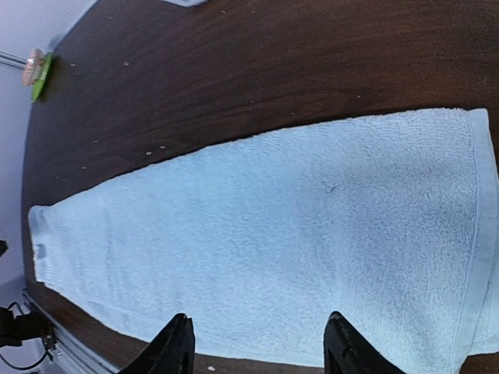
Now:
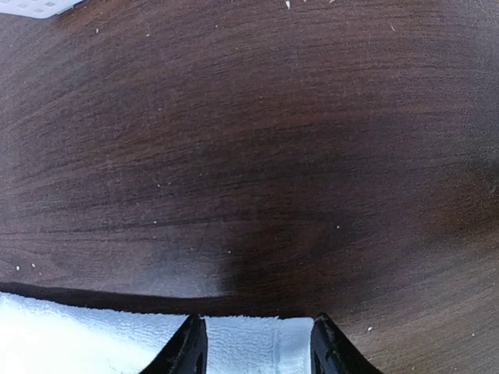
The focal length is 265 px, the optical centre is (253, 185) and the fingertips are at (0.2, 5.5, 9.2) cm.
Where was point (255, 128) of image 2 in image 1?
[311, 48]
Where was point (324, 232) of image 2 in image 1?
[350, 99]
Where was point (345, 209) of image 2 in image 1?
[363, 87]
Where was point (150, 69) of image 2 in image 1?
[256, 27]
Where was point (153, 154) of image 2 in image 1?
[255, 67]
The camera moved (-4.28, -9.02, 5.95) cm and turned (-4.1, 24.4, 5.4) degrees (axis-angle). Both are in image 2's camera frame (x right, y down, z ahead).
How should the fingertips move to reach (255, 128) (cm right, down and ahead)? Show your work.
Same point in image 1: (311, 48)
Lens distortion: too large to triangulate
Depth ~ 10.9 cm
Right of the camera = (x - centre x) * depth / focal length = (255 - 253) * 10.9 / 265 = 0.1 cm
Down from the camera = (y - centre y) * depth / focal length = (128 - 185) * 10.9 / 265 = -2.3 cm
From the fingertips = (right, down, depth) - fingertips = (0.1, -2.3, 10.9) - (0.2, 5.5, 9.2) = (-0.1, -7.8, 1.7) cm
Would closing now pinch that exact spot? no
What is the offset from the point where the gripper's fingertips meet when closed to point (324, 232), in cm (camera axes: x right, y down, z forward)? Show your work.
Same point in image 1: (350, 99)
Lens distortion: large, but it has little effect on this depth
Corrected for the turn = (350, 99) rotated by (4.1, -24.4, -5.4) degrees = (225, 79)
Parallax in y = 79 - 232 = -153 px
Pixels from centre = 79 - 185 = -106 px
Depth = (focal length * move down - pixels from centre * move ahead) / parallax = (265 * (-9.02) - (-106) * 5.95) / (-153) = (-2390.3 - (-630.7)) / (-153) = -1759.6 / (-153) = 11.5 cm
Right of the camera = (x - centre x) * depth / focal length = (324 - 253) * 11.5 / 265 = 3.1 cm
Down from the camera = (y - centre y) * depth / focal length = (232 - 185) * 11.5 / 265 = 2.0 cm
From the fingertips = (right, down, depth) - fingertips = (3.1, 2.0, 11.5) - (0.2, 5.5, 9.2) = (2.9, -3.5, 2.3) cm
Would closing now pinch that exact spot? no
